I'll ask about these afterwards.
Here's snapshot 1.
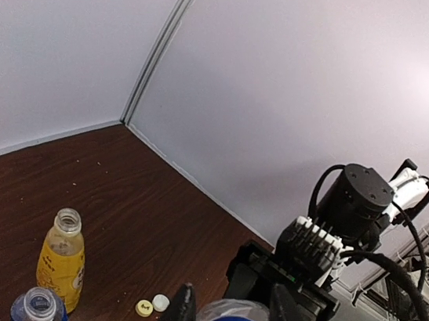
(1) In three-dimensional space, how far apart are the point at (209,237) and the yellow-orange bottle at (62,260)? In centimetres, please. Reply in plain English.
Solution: They're about 44.2 centimetres apart.
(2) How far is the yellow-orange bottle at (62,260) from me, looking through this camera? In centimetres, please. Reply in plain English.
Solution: 25.7 centimetres from the camera.
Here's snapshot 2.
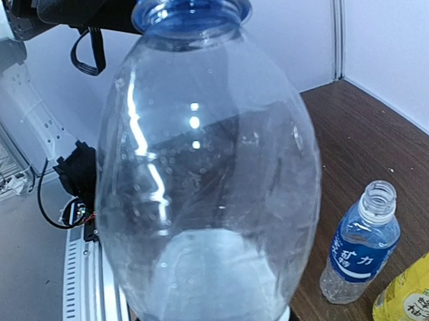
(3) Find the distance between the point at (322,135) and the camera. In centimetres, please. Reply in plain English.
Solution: About 54.1 centimetres.
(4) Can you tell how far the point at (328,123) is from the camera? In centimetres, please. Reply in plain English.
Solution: It's about 56.6 centimetres away.
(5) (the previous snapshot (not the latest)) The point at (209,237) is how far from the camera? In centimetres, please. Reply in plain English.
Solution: Roughly 66.0 centimetres.
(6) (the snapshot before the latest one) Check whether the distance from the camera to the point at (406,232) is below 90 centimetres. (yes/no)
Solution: yes
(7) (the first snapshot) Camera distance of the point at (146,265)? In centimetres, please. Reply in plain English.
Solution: 49.8 centimetres.
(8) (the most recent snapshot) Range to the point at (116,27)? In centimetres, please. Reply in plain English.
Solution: The point at (116,27) sits about 10.5 centimetres away.
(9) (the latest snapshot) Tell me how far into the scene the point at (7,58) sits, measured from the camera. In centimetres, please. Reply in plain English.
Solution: The point at (7,58) sits about 31.1 centimetres away.
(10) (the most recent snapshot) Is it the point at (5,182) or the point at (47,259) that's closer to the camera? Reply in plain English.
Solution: The point at (47,259).
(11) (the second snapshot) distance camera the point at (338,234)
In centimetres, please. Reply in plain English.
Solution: About 20.8 centimetres.
